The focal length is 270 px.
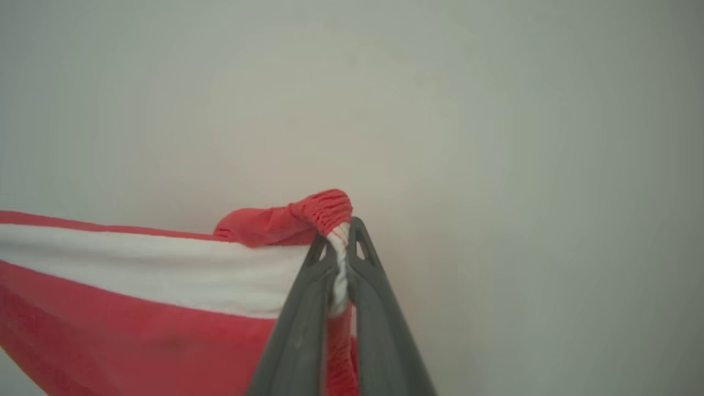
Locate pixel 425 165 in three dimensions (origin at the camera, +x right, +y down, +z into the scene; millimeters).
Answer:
(61, -46, 229)

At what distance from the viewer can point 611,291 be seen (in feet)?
0.684

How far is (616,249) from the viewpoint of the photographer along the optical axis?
0.644 feet

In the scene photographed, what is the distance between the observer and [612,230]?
0.192 metres

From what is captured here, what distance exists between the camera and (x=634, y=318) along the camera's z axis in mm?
212

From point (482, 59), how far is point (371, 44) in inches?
4.08

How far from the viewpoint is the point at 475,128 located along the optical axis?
0.221 m

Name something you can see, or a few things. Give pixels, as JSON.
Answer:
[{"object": "garment", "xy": [137, 330]}]

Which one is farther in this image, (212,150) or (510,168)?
(212,150)

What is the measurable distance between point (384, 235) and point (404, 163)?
2.59 inches

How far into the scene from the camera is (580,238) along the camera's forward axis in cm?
20.0

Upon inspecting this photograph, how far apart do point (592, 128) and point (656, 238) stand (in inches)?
3.70

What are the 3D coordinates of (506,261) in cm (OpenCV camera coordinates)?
(12.6, 3.5, 22.1)

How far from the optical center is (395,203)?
0.748ft

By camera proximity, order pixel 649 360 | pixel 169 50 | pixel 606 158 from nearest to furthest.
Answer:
pixel 606 158 → pixel 649 360 → pixel 169 50

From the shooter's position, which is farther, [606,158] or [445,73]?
[445,73]

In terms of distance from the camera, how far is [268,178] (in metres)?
0.304

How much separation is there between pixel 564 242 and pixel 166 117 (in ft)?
1.421
